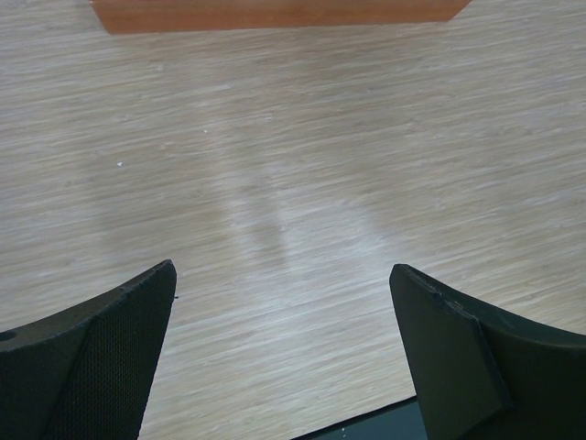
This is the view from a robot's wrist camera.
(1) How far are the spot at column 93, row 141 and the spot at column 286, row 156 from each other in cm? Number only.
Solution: 17.5
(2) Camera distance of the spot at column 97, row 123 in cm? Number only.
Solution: 32.2
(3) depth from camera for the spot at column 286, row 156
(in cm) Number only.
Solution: 35.2
